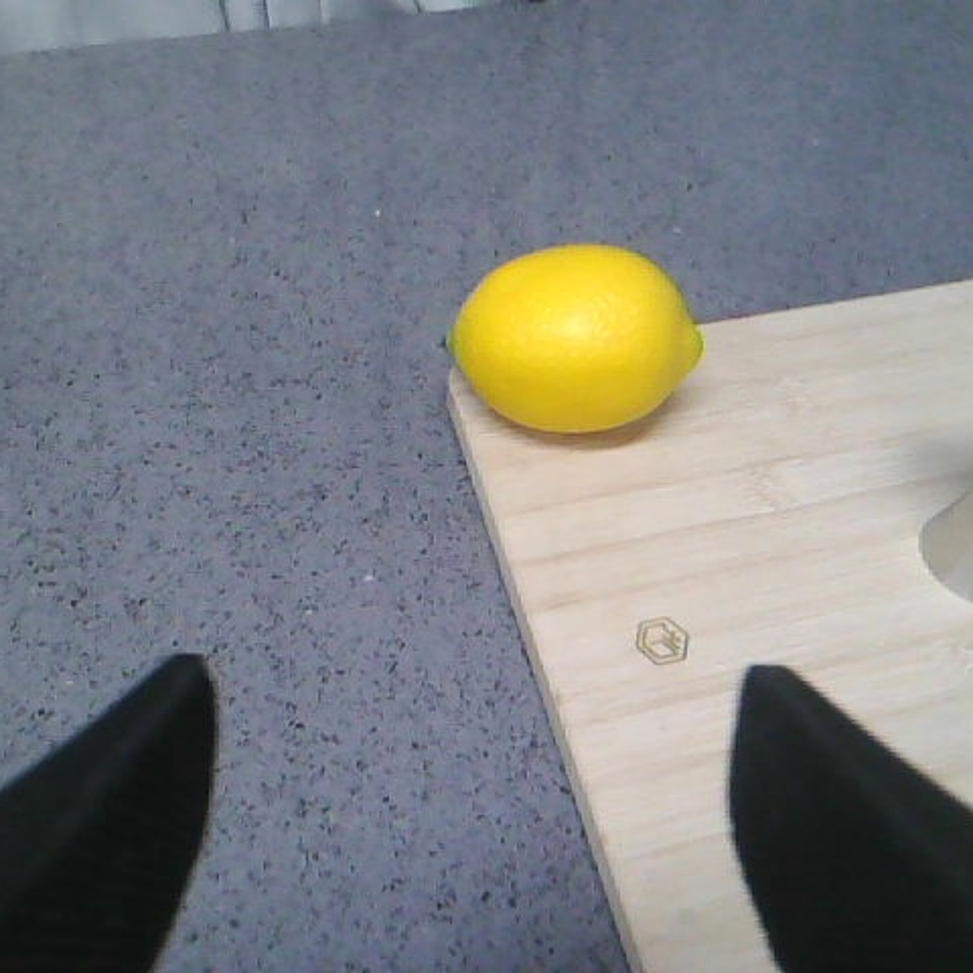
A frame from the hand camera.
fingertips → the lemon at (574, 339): 9 in
